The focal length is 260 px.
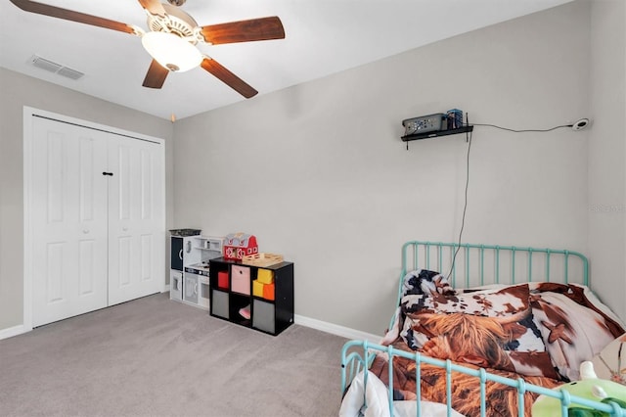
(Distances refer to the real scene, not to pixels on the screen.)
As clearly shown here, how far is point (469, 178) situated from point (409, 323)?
1.14 metres

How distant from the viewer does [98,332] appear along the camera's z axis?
2512 mm

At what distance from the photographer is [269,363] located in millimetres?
2037

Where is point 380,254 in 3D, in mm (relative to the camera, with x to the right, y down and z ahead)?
(590, 400, 2291)

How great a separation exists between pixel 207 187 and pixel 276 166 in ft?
3.91

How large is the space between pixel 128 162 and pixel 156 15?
2.61 m

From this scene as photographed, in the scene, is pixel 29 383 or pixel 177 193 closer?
pixel 29 383

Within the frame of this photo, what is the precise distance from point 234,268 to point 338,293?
1139 mm

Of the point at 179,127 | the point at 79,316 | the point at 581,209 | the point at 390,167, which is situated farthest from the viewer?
the point at 179,127

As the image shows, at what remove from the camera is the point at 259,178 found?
119 inches

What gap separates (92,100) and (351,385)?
12.7 ft

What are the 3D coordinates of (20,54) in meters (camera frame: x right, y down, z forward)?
(-2.49, -1.31, 2.21)

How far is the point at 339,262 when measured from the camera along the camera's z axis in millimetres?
2496

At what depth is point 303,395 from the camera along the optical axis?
169cm

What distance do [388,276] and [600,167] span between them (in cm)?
148

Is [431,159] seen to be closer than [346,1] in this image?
No

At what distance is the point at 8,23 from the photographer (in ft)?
6.10

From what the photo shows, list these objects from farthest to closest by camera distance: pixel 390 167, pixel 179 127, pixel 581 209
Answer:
pixel 179 127
pixel 390 167
pixel 581 209

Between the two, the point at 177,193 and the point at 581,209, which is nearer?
the point at 581,209

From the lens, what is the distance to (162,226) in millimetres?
3748

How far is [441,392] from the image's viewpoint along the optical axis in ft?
3.75

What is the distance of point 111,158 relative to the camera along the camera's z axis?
10.4ft

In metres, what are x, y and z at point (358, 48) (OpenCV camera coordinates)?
(0.38, -1.32, 2.15)
